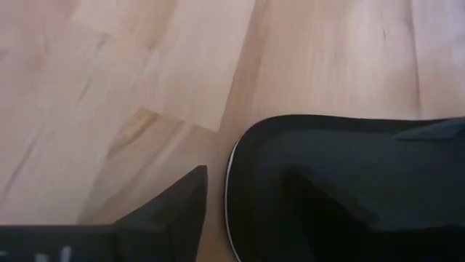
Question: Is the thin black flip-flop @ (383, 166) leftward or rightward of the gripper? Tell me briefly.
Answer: Hmm, right.

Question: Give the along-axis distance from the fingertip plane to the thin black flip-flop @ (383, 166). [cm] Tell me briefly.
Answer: That'd be 2 centimetres.

